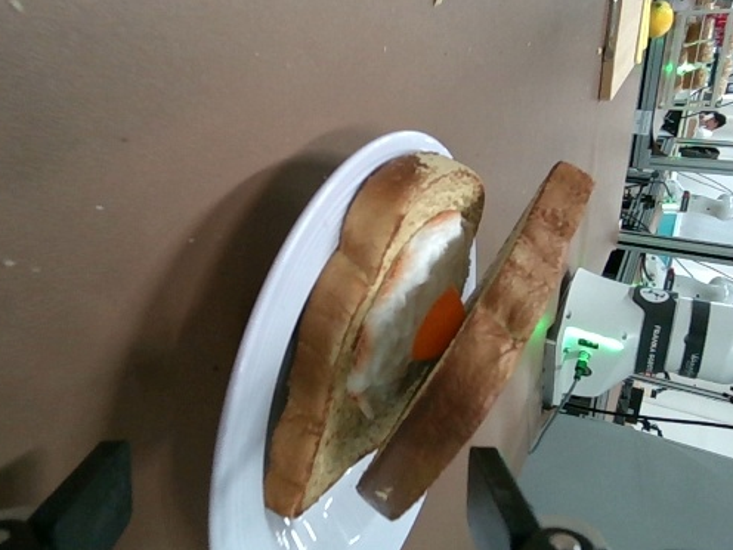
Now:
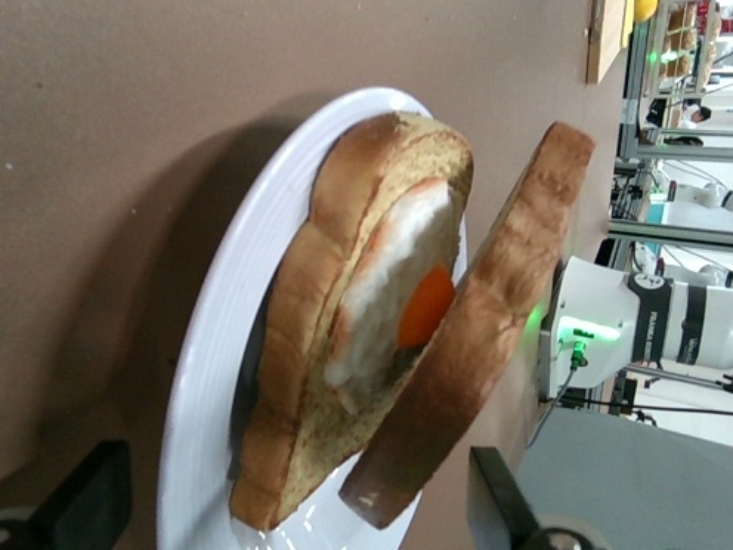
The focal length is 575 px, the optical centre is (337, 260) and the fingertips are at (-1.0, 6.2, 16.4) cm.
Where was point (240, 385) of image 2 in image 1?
[276, 390]
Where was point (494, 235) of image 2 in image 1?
[499, 268]
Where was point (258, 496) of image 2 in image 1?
[286, 487]
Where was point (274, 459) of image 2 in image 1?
[300, 455]
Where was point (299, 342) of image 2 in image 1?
[327, 355]
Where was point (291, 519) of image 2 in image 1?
[313, 509]
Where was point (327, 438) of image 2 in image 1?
[346, 438]
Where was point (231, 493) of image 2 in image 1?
[263, 483]
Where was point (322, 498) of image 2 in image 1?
[339, 492]
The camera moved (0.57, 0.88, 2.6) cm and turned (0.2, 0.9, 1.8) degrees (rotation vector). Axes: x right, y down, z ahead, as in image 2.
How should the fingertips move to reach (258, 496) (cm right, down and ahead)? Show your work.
Same point in image 1: (286, 487)
Lens distortion: small
Corrected for the turn = (286, 487) rotated by (-0.2, -0.9, -1.8) degrees = (284, 491)
Shift in x = 284 − 258 = 26 px
Pixels from centre = 284 − 337 = -53 px
Depth = (focal length × move right − pixels from centre × move ahead) ÷ shift = (575 × 0.57 − (-53) × 2.6) ÷ 26 = (327.75 − (-137.8)) ÷ 26 = 465.55 ÷ 26 = 17.9 cm
Right of the camera = (x − centre x) × depth ÷ focal length = (258 − 337) × 17.9 ÷ 575 = -2.5 cm
Down from the camera = (y − centre y) × depth ÷ focal length = (496 − 260) × 17.9 ÷ 575 = 7.3 cm
Offset = (right, down, depth) − fingertips = (-2.5, 7.3, 17.9) − (-1.0, 6.2, 16.4) = (-1.5, 1.1, 1.5) cm
Between the fingers? maybe
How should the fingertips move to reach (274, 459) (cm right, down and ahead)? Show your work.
Same point in image 1: (300, 455)
Lens distortion: small
Corrected for the turn = (300, 455) rotated by (-0.2, -0.9, -1.8) degrees = (297, 459)
Shift in x = 297 − 274 = 23 px
Pixels from centre = 297 − 337 = -40 px
Depth = (focal length × move right − pixels from centre × move ahead) ÷ shift = (575 × 0.57 − (-40) × 2.6) ÷ 23 = (327.75 − (-104)) ÷ 23 = 431.75 ÷ 23 = 18.8 cm
Right of the camera = (x − centre x) × depth ÷ focal length = (274 − 337) × 18.8 ÷ 575 = -2.1 cm
Down from the camera = (y − centre y) × depth ÷ focal length = (459 − 260) × 18.8 ÷ 575 = 6.5 cm
Offset = (right, down, depth) − fingertips = (-2.1, 6.5, 18.8) − (-1.0, 6.2, 16.4) = (-1.1, 0.3, 2.4) cm
Between the fingers? no
